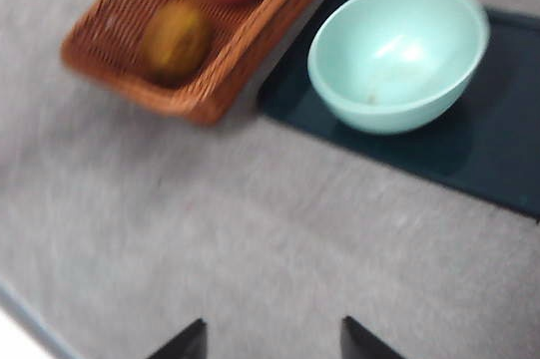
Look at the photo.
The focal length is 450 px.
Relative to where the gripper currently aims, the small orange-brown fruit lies nine centimetres left and eight centimetres up.
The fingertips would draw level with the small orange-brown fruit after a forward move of thirty-four centimetres.
